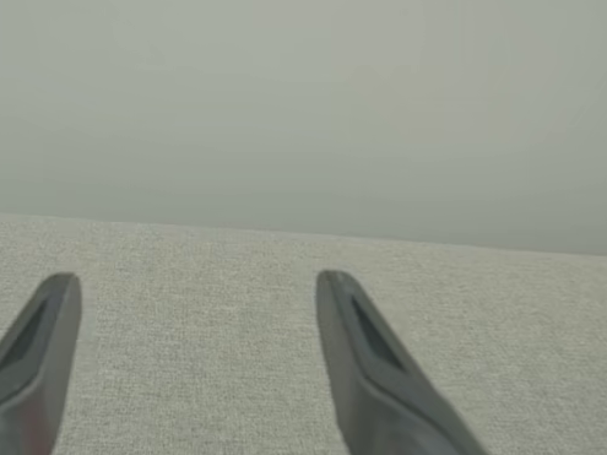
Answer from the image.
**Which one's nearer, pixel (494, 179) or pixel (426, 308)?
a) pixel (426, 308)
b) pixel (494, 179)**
a) pixel (426, 308)

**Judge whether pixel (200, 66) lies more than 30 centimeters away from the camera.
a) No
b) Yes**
b) Yes

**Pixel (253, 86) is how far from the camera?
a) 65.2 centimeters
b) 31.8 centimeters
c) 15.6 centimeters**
a) 65.2 centimeters

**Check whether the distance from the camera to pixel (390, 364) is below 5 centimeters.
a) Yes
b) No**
b) No

